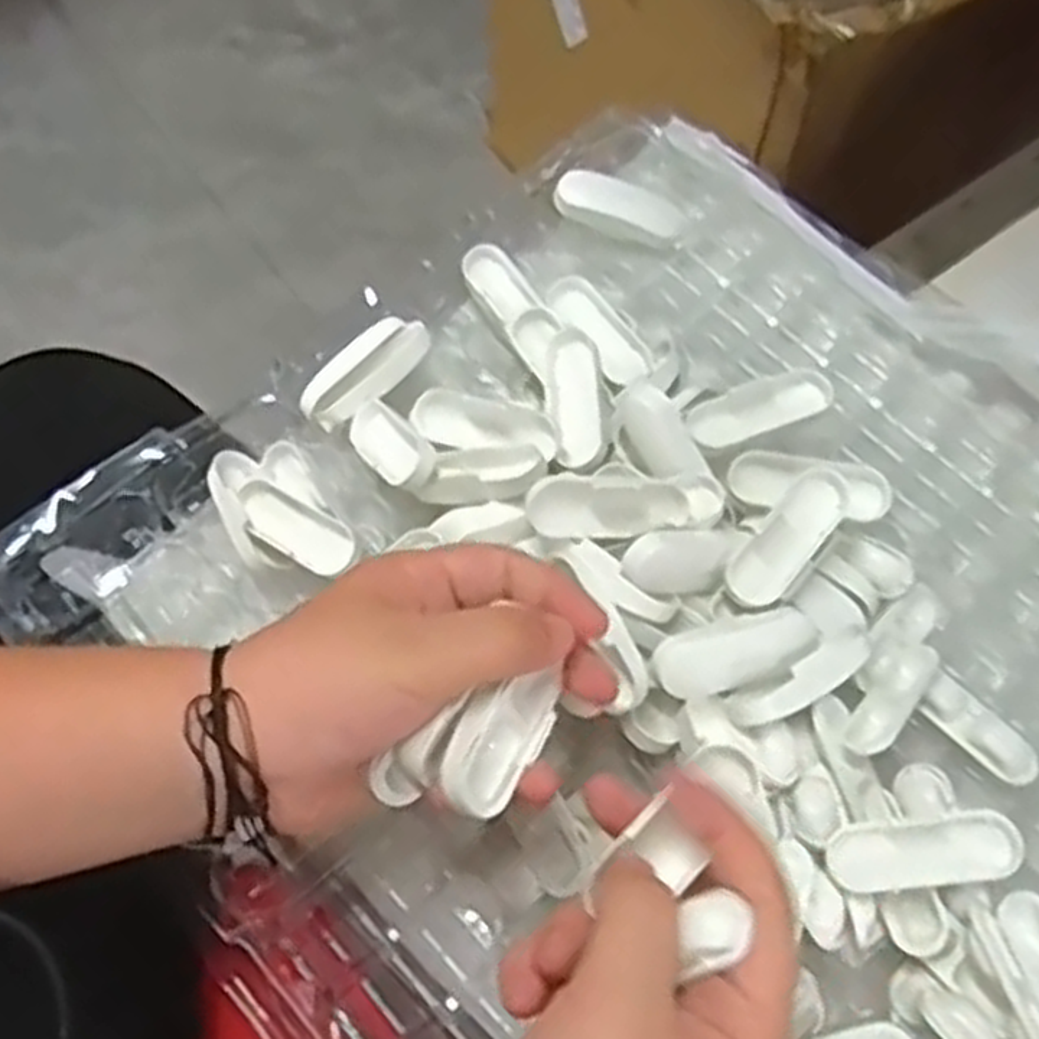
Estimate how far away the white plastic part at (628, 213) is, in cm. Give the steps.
Opposite edges: (556, 186), (683, 233)
Physical span ≈ 6.8 cm
Span in the image = √((683 - 556)² + (233 - 186)²) = 135 px
Focal length ≈ 1110 px
Depth = focal length · physical span / span in the image = 1110 · 6.8 / 135 = 55.9 cm
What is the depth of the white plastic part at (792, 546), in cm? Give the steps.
Opposite edges: (838, 475), (737, 604)
Physical span ≈ 6.5 cm
Span in the image = √((838 - 737)² + (604 - 475)²) = 164 px
Depth = focal length · physical span / span in the image = 1110 · 6.5 / 164 = 44.0 cm
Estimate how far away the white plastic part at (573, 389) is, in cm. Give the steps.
Opposite edges: (566, 327), (579, 469)
Physical span ≈ 6.3 cm
Span in the image = √((579 - 566)² + (469 - 327)²) = 143 px
Depth = focal length · physical span / span in the image = 1110 · 6.3 / 143 = 48.9 cm
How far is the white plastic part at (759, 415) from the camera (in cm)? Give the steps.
Opposite edges: (689, 434), (829, 381)
Physical span ≈ 6.5 cm
Span in the image = √((829 - 689)² + (434 - 381)²) = 150 px
Depth = focal length · physical span / span in the image = 1110 · 6.5 / 150 = 48.1 cm
